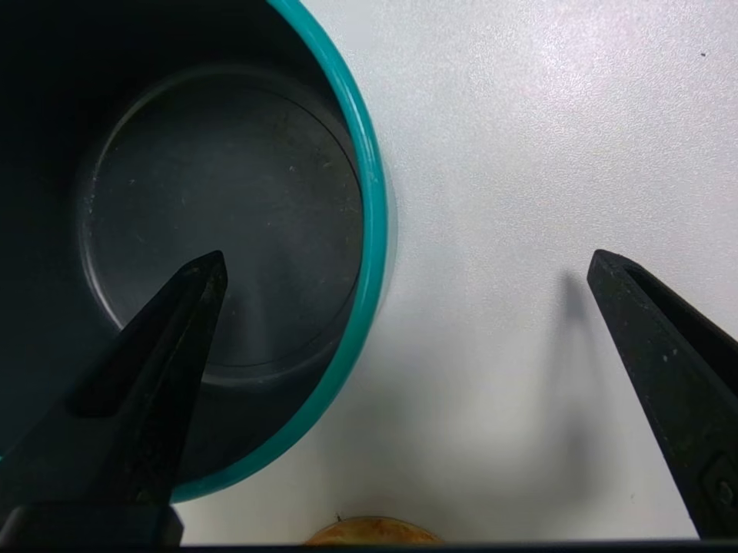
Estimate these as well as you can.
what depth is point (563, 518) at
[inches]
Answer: Point (563, 518) sits 5.9 in from the camera.
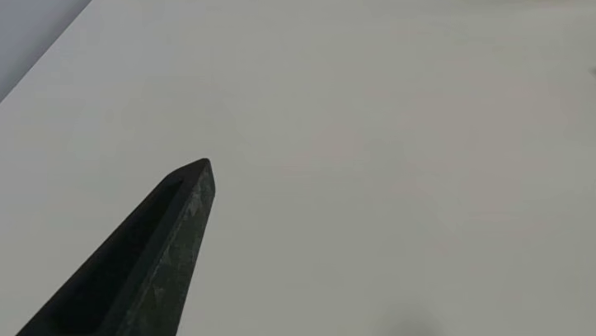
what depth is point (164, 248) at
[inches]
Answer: Point (164, 248) sits 3.8 in from the camera.
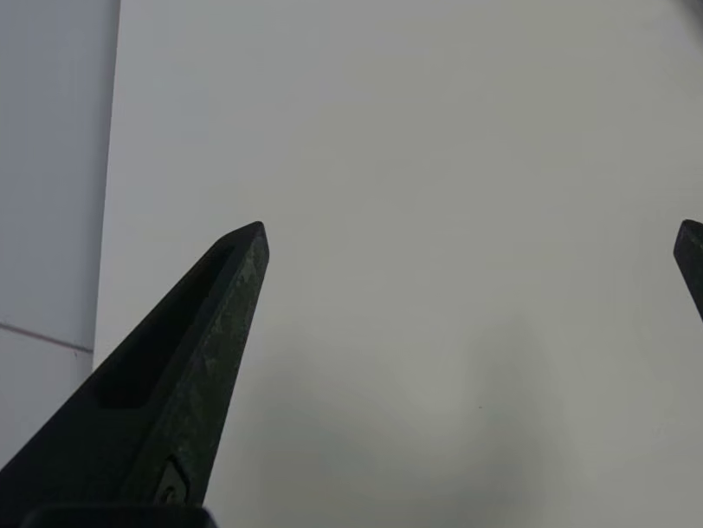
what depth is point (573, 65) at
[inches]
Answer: Point (573, 65) sits 11.5 in from the camera.
